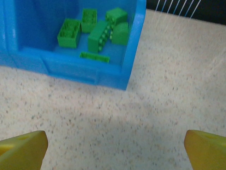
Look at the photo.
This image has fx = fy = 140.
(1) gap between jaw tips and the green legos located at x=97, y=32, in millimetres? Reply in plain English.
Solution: The gap between the jaw tips and the green legos located at x=97, y=32 is about 207 millimetres.
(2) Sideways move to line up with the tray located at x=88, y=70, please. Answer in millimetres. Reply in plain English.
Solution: The lateral shift required before the jaws line up with the tray located at x=88, y=70 is 32 millimetres to the left.
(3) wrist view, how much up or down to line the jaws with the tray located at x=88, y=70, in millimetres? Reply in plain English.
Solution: In the tool frame, the up-or-down offset from the tool line to the tray located at x=88, y=70 is 15 millimetres up.
